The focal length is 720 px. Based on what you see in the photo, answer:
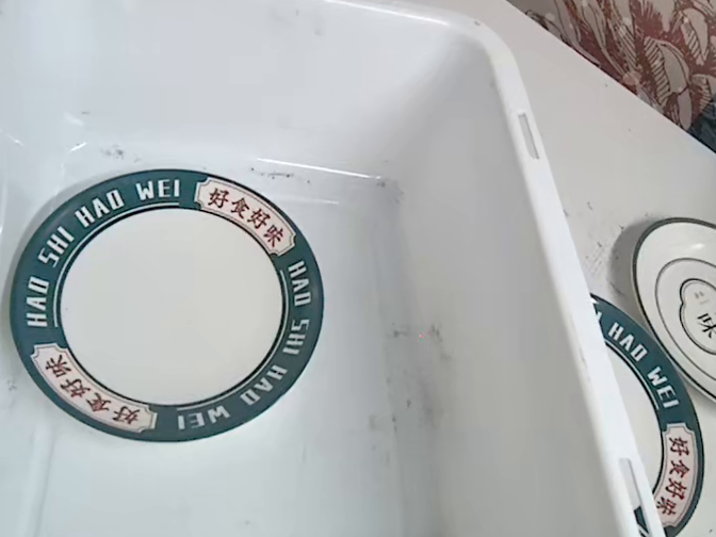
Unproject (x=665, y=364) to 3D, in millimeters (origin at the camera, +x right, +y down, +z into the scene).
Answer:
(237, 67, 544)

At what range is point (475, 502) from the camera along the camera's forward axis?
422 mm

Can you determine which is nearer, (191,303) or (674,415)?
(191,303)

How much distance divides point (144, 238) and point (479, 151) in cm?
22.3

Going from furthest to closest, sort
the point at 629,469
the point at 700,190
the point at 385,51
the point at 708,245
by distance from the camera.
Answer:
the point at 700,190 > the point at 708,245 > the point at 385,51 > the point at 629,469

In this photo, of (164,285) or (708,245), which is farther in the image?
(708,245)

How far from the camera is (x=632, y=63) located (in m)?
0.797

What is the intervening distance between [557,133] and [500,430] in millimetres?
358

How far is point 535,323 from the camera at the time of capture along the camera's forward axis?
1.243 ft

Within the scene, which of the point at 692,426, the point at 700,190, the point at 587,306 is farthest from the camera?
the point at 700,190

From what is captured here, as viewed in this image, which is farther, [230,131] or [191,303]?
[230,131]

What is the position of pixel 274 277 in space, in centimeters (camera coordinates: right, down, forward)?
(-5.4, 0.3, 49.9)

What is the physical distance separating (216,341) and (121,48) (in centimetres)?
18.9

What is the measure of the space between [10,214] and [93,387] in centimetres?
11.0

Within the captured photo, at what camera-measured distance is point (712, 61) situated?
0.735 metres

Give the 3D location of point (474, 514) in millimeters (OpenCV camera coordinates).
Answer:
(68, 127, 421)

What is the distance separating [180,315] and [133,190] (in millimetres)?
91

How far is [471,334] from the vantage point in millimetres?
444

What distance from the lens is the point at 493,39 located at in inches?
18.46

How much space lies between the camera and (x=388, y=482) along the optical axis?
0.451 m

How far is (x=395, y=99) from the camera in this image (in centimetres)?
52.0

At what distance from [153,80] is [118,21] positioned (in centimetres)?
4.6

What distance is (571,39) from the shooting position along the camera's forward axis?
82.9cm
